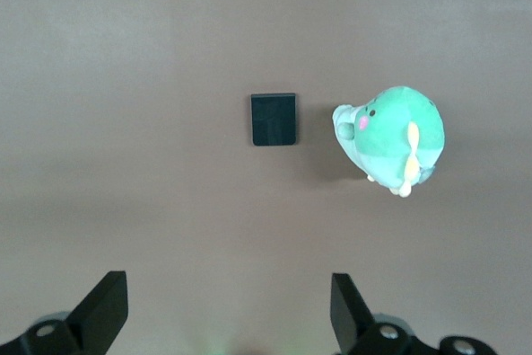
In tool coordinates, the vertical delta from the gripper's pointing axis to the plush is 5.4 centimetres up.
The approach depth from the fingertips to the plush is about 24.0 centimetres.
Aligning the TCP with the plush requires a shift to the right.
